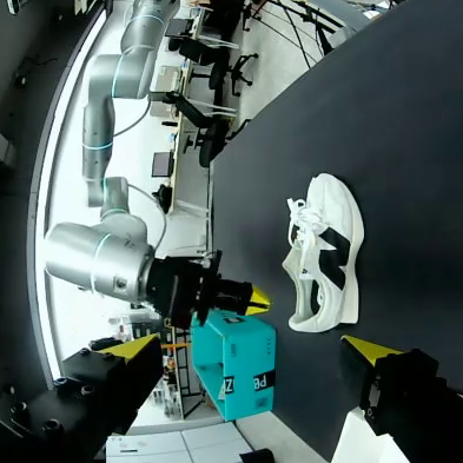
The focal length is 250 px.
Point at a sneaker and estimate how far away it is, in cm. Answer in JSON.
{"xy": [325, 235], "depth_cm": 41.2}
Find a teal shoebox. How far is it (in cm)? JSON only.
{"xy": [233, 345], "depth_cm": 60.7}
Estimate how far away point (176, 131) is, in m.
3.17
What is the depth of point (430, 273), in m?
0.29
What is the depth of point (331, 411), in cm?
43.9
